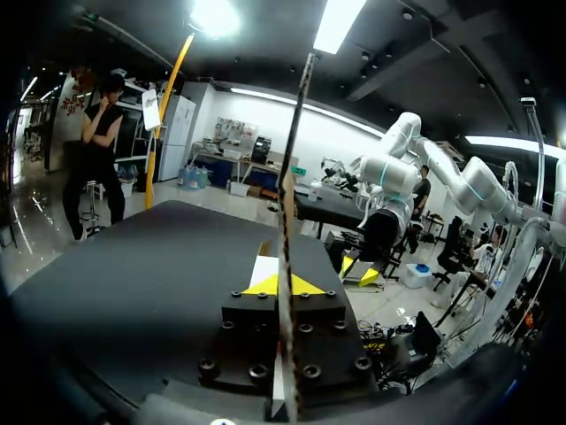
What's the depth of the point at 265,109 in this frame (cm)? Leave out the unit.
446.5
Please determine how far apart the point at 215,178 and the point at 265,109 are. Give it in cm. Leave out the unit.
224.5
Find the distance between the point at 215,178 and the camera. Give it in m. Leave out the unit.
4.300
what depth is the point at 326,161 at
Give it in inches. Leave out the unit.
183.8
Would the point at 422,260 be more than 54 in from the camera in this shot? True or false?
True
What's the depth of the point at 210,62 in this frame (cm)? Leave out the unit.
332.9
